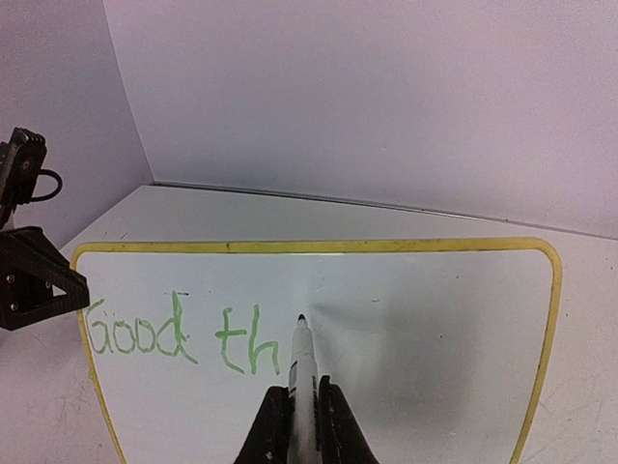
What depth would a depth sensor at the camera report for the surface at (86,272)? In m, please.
~0.190 meters.
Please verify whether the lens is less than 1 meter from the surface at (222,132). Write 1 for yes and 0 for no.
1
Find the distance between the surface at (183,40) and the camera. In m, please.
~0.575 meters.
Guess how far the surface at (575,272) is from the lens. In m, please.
~0.348 meters.
